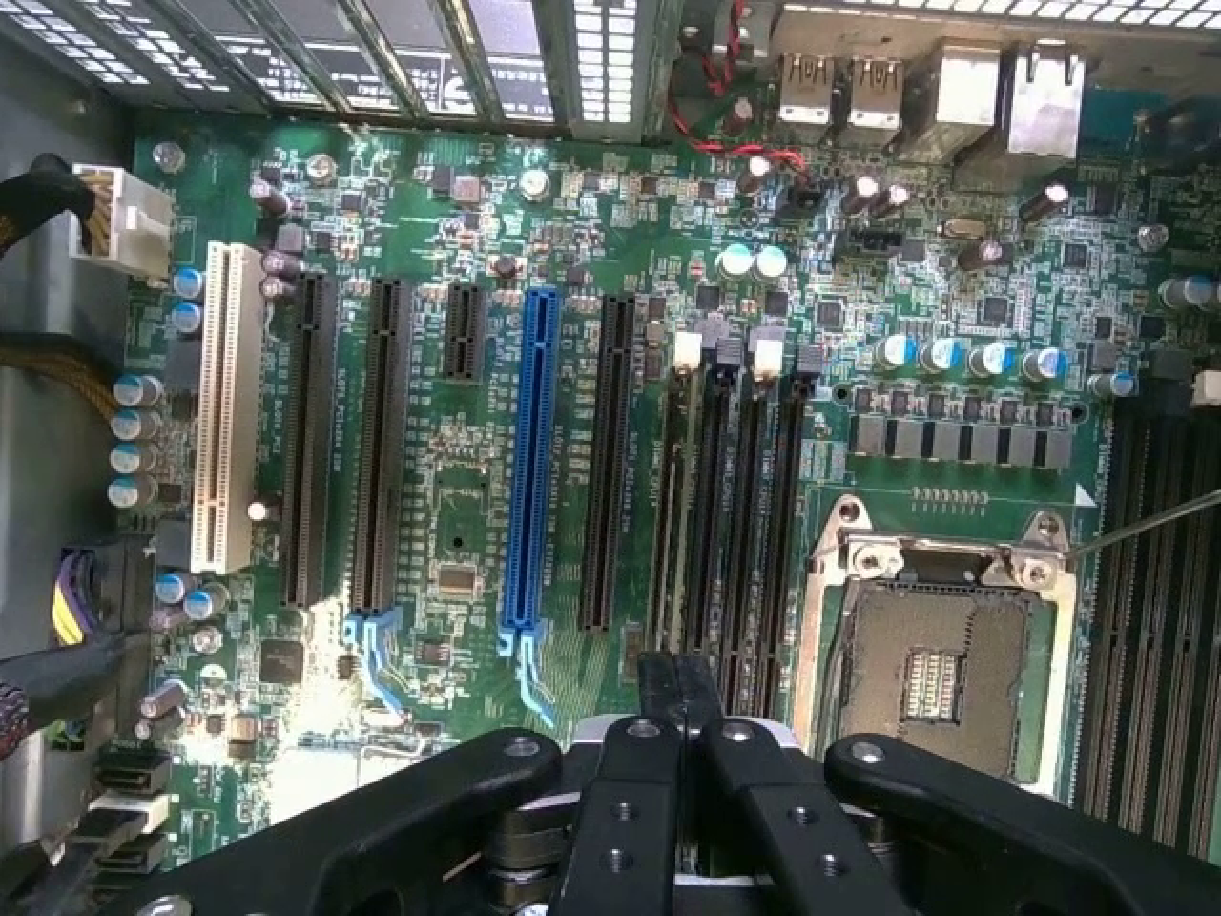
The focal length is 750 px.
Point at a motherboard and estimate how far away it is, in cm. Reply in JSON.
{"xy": [523, 415], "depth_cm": 19.8}
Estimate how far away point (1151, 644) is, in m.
0.21
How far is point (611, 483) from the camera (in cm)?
20.3
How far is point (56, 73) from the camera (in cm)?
18.1
